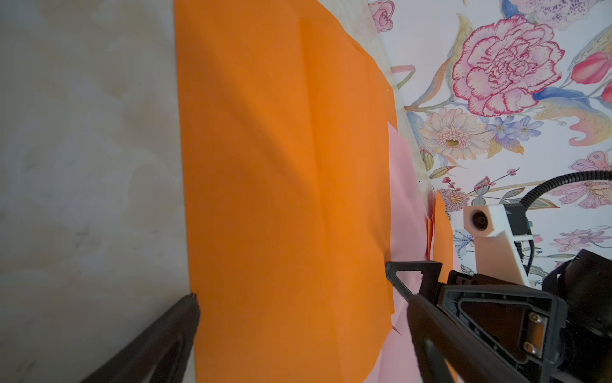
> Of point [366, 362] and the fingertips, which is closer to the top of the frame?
the fingertips
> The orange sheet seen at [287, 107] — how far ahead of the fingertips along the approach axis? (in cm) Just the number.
10.7
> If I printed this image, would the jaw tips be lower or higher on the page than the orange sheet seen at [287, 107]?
lower
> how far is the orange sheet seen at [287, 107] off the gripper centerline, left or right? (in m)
left: 0.011
